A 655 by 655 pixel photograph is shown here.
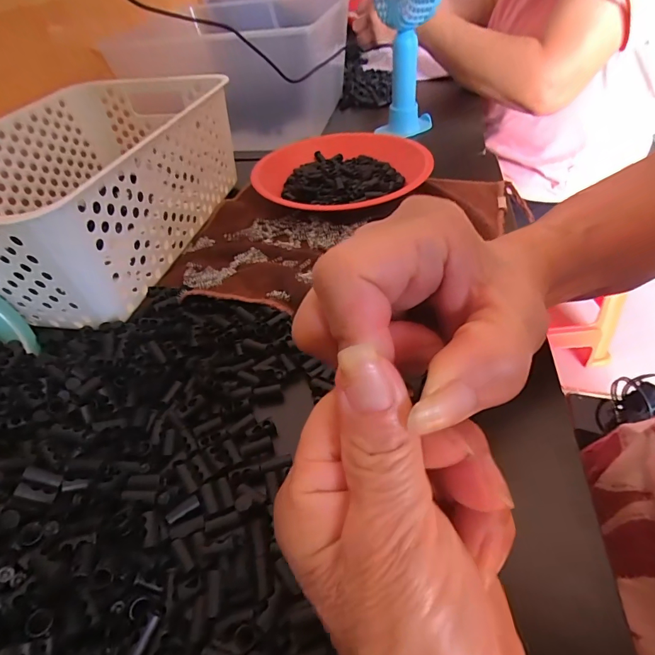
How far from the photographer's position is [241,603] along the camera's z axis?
0.614ft

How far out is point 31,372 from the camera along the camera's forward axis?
0.262 meters

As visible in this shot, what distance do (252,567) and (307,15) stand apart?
35.01 inches

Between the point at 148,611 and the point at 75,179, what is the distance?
0.308m

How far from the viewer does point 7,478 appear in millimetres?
218

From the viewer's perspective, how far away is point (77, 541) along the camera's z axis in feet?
0.639

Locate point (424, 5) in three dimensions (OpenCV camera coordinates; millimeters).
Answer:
(112, -369, 470)

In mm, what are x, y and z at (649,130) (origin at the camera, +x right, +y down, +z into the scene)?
(593, -363, 755)

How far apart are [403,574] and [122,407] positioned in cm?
22.1

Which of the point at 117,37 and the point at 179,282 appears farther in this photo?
the point at 117,37

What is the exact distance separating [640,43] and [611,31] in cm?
9.3

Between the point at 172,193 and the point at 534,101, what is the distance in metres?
0.550

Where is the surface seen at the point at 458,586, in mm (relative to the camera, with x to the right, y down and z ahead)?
(35, 68, 108)

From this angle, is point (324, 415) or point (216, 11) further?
point (216, 11)

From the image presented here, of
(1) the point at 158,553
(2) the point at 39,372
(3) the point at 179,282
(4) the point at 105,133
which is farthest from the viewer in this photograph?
(4) the point at 105,133

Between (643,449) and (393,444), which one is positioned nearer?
(393,444)

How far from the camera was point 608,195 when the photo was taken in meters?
0.252

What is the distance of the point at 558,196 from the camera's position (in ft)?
2.599

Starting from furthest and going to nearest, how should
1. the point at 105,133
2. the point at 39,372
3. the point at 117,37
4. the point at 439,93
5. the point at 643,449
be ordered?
the point at 439,93 → the point at 117,37 → the point at 105,133 → the point at 643,449 → the point at 39,372

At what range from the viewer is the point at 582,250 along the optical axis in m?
0.208

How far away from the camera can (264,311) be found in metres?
0.317

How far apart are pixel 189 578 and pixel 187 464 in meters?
0.060

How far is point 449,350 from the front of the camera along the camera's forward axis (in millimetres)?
122
